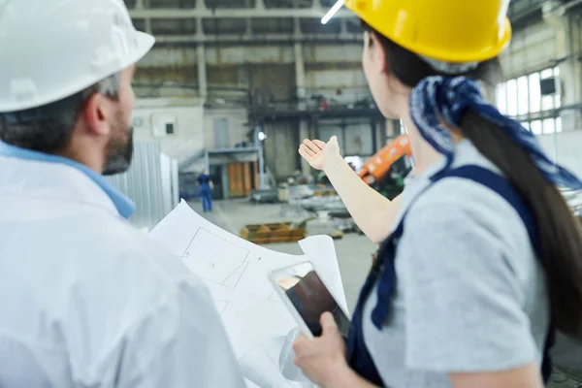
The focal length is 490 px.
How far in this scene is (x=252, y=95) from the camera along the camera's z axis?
18.5 meters

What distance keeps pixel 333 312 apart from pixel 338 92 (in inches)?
734

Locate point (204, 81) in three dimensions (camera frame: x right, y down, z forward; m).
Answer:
(-3.29, -4.24, 18.38)

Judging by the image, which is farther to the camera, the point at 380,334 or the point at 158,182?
the point at 158,182

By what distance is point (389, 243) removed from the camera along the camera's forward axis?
81 cm

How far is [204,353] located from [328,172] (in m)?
0.93

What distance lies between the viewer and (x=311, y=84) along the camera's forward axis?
19.3 metres

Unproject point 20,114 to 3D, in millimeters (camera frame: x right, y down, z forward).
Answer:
(-508, -149, 912)

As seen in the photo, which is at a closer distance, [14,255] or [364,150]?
[14,255]

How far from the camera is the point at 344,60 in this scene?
19.5 meters

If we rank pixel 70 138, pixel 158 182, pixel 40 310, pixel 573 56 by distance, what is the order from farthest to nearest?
pixel 573 56
pixel 158 182
pixel 70 138
pixel 40 310

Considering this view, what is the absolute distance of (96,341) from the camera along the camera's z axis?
0.75 meters

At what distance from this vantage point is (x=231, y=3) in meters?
17.1

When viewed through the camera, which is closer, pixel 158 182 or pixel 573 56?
pixel 158 182

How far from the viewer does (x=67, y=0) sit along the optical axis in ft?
3.01

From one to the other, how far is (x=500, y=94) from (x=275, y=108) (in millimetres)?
18037

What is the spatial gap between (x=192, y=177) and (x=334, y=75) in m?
7.01

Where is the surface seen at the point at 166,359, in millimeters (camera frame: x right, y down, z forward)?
(-199, 263, 773)

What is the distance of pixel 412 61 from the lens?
89 cm

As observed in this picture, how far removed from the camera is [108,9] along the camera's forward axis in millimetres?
978

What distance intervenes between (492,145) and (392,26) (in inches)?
11.8

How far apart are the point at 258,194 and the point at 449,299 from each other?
1485 cm

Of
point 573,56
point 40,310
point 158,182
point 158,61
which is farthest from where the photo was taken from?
point 158,61
